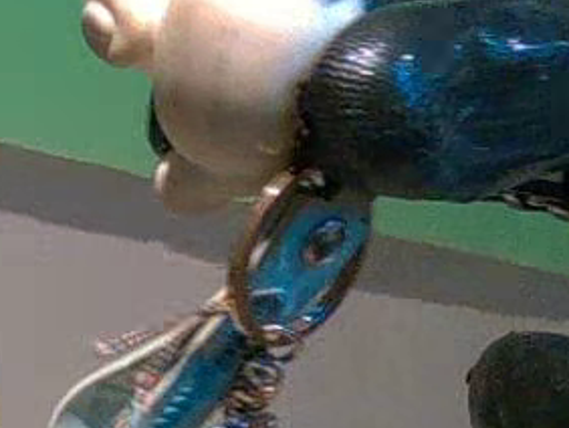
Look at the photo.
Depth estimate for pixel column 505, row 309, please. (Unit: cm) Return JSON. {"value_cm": 53.1}
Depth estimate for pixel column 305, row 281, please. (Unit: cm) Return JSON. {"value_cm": 11.9}
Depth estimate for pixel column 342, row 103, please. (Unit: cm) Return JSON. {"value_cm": 10.0}
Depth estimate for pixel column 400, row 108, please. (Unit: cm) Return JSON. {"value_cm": 9.8}
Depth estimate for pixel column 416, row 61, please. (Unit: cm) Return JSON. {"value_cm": 10.0}
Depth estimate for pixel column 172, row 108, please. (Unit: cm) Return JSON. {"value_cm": 10.7}
